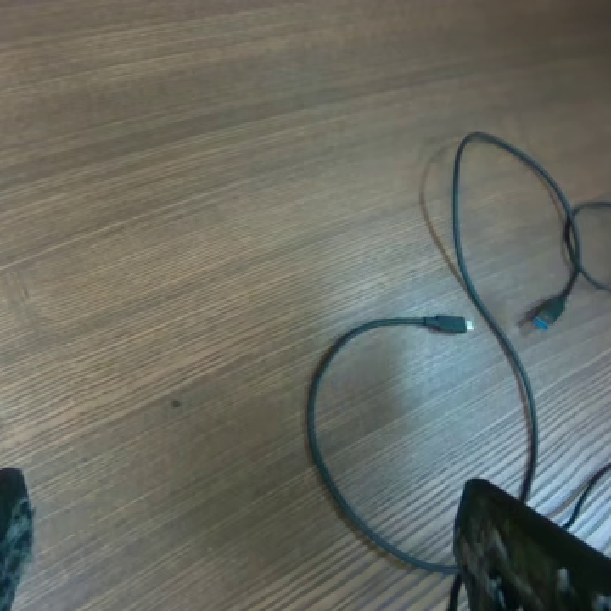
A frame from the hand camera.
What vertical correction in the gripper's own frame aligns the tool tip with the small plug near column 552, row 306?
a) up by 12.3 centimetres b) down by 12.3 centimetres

b

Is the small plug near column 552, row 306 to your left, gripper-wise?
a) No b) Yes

a

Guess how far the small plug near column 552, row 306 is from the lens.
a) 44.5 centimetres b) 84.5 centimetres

a

